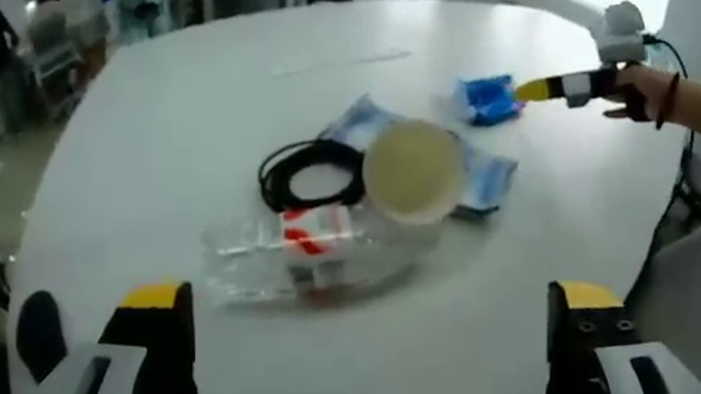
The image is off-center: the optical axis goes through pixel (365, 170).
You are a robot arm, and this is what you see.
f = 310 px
Prompt: Please provide the camera-relative position of the small blue packet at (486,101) as an (x, y, z) triple in cm, using the convention x right, y down, z forward.
Response: 18.0, -8.7, 43.5

Prompt: Write the position of the paper cup relative to the camera as x, y, z, in cm, using the axes x right, y down, z forward.
Response: 2.9, 0.5, 20.3

